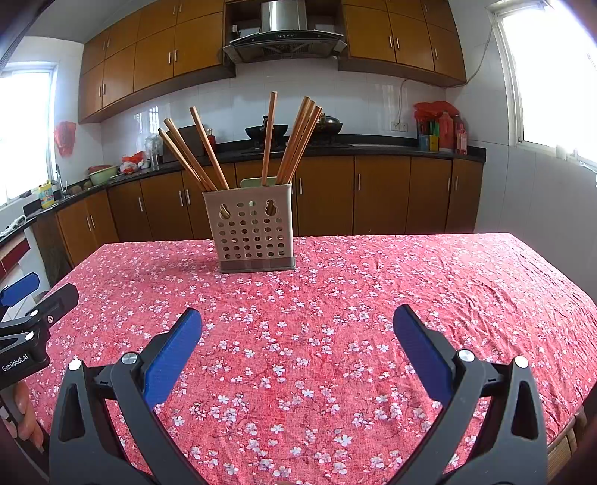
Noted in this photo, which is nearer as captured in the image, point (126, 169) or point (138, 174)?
point (138, 174)

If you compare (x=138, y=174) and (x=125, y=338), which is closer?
(x=125, y=338)

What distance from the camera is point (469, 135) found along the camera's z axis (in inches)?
56.71

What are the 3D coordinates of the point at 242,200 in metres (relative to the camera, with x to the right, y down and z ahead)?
(-0.080, -0.060, 0.321)

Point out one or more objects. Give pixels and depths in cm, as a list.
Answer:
- red tablecloth (410, 284): 32.4 cm
- holder (254, 231): 34.7 cm

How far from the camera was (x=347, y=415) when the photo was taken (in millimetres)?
155

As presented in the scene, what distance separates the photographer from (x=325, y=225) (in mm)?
1554

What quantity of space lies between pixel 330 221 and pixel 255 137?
794mm

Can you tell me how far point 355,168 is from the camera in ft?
4.54

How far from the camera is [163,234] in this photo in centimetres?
152.4

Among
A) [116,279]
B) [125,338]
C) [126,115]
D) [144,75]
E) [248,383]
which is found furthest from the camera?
[126,115]

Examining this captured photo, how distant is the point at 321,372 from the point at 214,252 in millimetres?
330

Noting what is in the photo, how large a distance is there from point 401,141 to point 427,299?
1966mm

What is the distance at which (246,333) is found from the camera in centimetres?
25.3

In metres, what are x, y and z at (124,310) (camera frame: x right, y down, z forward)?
(-0.272, 0.107, 0.275)

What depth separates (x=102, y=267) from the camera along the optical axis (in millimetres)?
395

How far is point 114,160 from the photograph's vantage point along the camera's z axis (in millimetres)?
1752

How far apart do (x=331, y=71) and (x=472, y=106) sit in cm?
127.3
